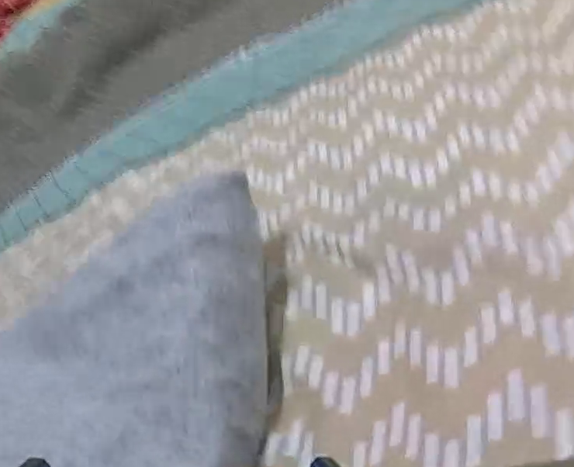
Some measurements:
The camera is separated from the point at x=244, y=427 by 20.4 cm.
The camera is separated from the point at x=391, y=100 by 32.3 cm.
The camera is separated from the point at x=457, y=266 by 21.9 cm.
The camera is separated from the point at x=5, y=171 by 66.6 cm.
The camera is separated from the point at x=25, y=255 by 50.3 cm.
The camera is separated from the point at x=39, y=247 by 49.2 cm.
